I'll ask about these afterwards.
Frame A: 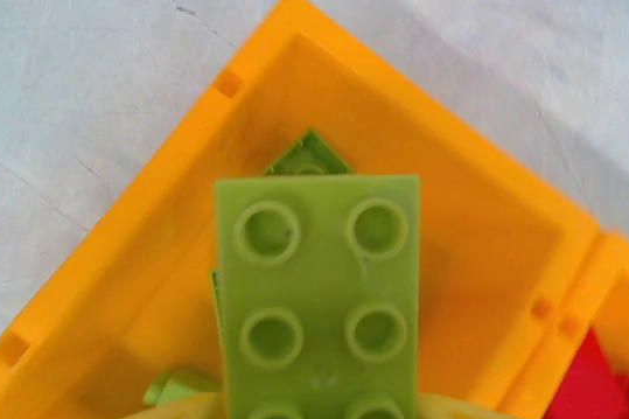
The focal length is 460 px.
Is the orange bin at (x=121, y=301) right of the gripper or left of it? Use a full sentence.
To grasp the orange bin at (x=121, y=301), the jaws have to slide left.
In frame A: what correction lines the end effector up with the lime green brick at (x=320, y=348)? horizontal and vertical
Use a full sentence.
Aligning the claw with the lime green brick at (x=320, y=348) in the gripper frame takes 0.0 cm to the right and 2.5 cm up.
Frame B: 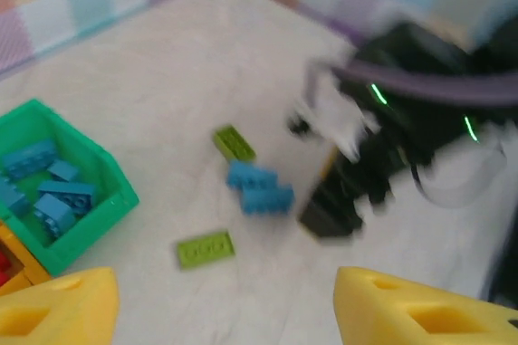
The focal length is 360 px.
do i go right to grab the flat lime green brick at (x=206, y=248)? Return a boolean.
false
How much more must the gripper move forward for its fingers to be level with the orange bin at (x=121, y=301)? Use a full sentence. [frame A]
The gripper's remaining advance to be level with the orange bin at (x=121, y=301) is 5.8 cm.
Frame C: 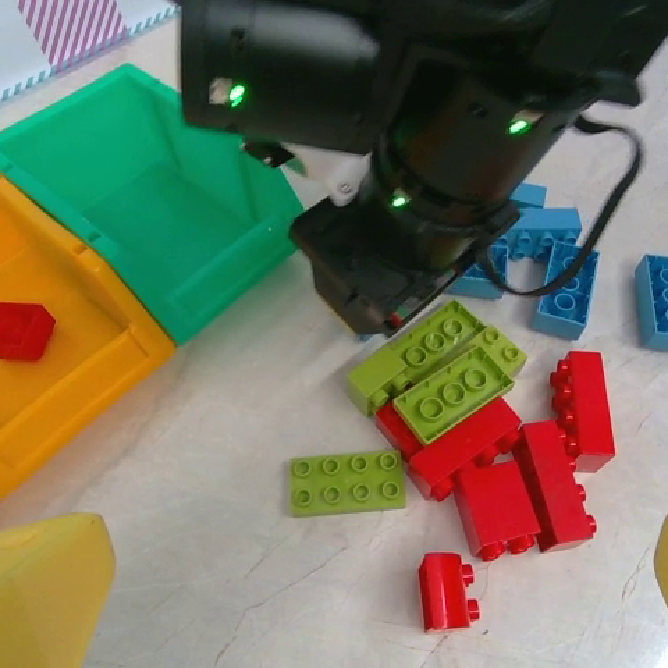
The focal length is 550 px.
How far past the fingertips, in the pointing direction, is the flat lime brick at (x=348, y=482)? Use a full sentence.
Only counting the approach direction, the flat lime brick at (x=348, y=482) is forward of the fingertip plane by 17.1 cm.
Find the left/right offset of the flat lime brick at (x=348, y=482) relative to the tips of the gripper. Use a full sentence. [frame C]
The left/right gap between the gripper fingers and the flat lime brick at (x=348, y=482) measures 1.7 cm to the left.
